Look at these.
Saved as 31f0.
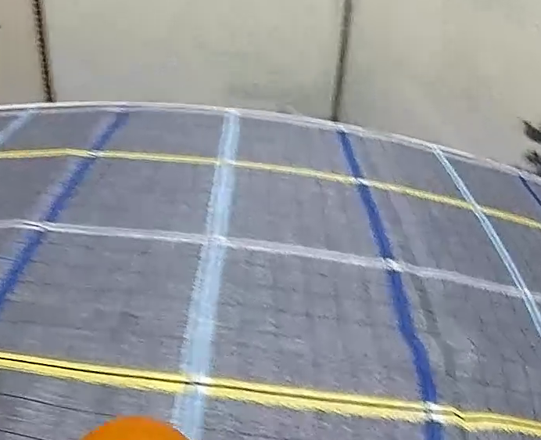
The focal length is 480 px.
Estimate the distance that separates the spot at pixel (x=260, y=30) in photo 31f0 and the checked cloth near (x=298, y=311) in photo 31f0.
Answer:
62cm
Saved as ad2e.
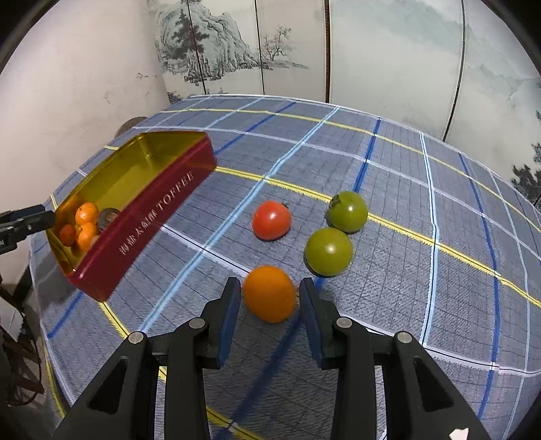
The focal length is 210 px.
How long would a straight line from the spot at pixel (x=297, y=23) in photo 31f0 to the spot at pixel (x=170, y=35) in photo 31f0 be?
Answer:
20cm
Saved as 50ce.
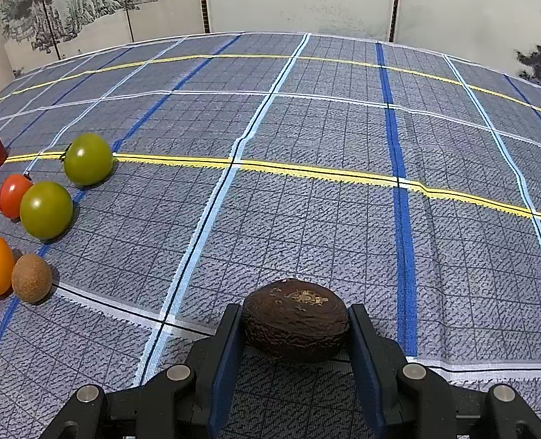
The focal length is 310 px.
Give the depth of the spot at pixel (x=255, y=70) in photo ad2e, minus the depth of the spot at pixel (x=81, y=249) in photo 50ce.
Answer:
76cm
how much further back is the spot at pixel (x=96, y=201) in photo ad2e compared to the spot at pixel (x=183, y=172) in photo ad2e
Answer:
4cm
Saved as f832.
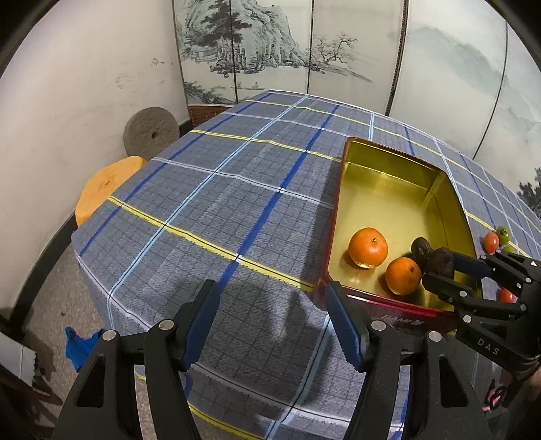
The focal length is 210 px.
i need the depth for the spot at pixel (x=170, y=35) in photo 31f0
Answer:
75cm
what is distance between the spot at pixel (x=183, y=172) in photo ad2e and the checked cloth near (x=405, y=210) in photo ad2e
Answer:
26cm
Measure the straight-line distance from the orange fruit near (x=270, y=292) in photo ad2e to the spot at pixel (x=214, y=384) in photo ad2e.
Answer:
8cm
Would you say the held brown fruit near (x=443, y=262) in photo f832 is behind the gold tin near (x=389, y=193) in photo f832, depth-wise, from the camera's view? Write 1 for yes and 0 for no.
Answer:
0
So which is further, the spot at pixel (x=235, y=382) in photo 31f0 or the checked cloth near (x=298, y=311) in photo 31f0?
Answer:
the checked cloth near (x=298, y=311) in photo 31f0
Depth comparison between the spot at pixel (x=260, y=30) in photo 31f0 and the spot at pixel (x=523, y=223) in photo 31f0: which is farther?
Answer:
the spot at pixel (x=260, y=30) in photo 31f0
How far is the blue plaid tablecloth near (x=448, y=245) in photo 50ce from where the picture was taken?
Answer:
14cm
